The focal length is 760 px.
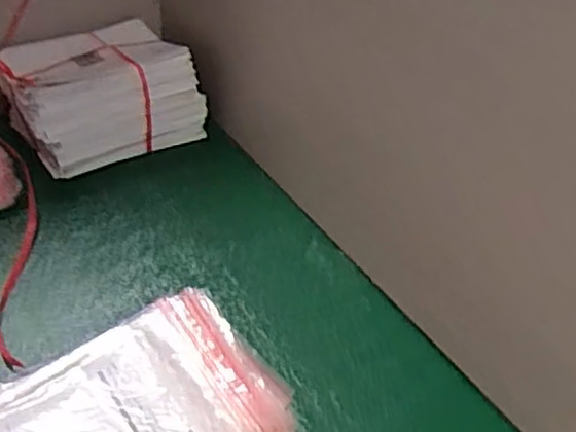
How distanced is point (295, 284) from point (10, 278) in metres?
0.317

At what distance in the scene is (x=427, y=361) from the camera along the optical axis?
79.3 cm

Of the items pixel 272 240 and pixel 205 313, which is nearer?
pixel 205 313

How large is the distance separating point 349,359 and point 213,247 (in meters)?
0.225

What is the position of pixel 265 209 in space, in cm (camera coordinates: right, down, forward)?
(-2.8, -0.9, 97.0)

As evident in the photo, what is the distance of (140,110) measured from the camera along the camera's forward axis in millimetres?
949

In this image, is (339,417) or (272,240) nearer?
(339,417)

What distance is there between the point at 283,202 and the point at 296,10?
28.9cm

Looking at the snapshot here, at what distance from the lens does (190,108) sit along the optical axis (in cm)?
100.0

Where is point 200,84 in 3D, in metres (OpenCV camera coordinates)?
(-0.114, -0.170, 0.985)

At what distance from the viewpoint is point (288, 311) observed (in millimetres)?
839

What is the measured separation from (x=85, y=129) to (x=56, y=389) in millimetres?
368

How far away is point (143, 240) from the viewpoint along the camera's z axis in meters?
0.902

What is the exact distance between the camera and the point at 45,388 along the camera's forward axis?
676 mm

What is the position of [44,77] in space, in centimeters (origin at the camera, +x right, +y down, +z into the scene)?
(-29.2, -16.6, 91.2)

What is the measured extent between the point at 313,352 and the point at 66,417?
0.260 m

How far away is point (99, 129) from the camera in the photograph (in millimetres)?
936

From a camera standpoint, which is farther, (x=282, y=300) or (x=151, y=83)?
(x=151, y=83)

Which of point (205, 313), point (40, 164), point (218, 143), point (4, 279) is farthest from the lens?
point (218, 143)

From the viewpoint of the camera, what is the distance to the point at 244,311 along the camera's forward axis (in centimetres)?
82.8

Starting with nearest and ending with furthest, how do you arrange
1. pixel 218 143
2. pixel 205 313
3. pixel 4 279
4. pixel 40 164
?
pixel 205 313, pixel 4 279, pixel 40 164, pixel 218 143

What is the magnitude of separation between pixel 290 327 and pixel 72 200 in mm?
327
